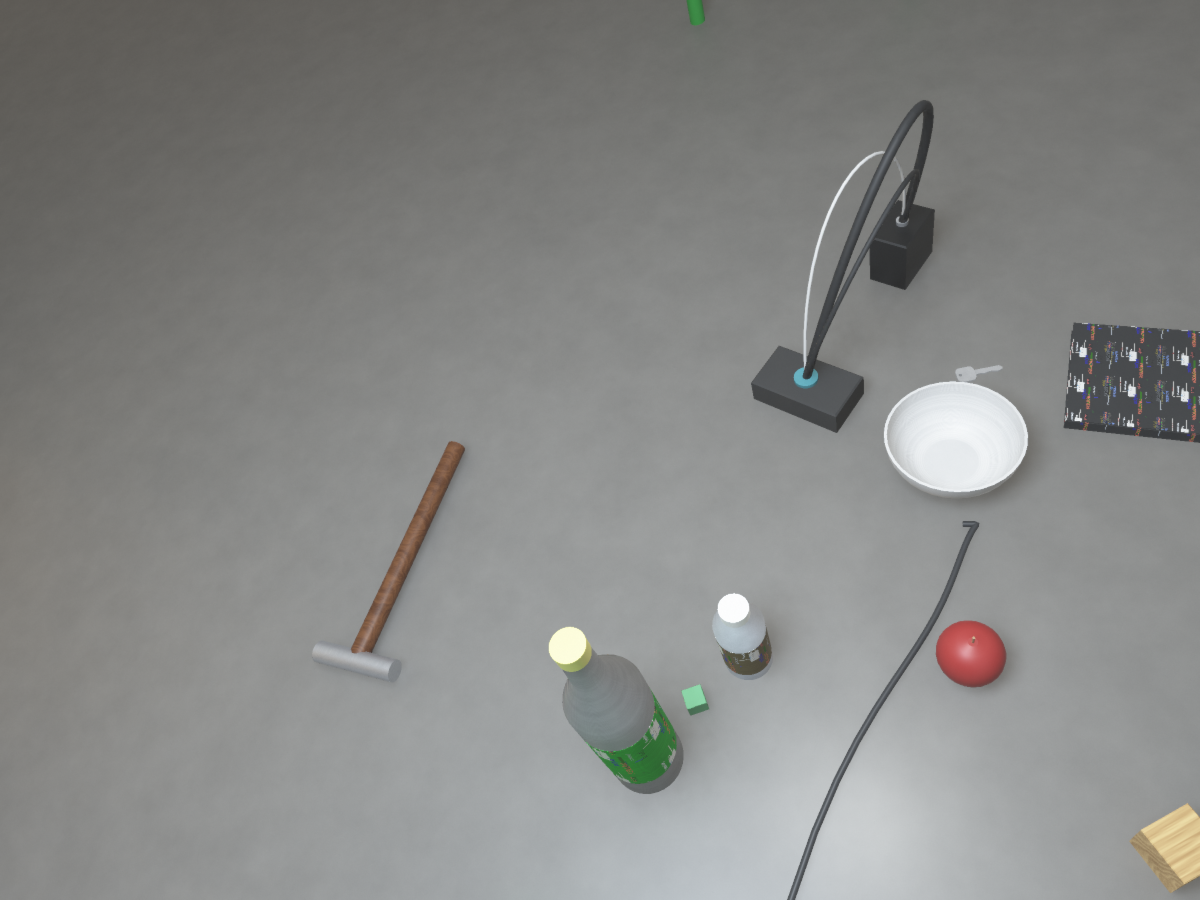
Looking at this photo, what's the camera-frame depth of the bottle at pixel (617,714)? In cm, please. It's roughly 75.2 centimetres from the lens.
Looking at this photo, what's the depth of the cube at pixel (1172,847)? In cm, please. It's roughly 73.7 centimetres from the lens.
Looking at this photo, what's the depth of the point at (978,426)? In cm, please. It's roughly 103.6 centimetres from the lens.
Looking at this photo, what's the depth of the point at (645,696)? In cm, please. It's roughly 77.4 centimetres from the lens.
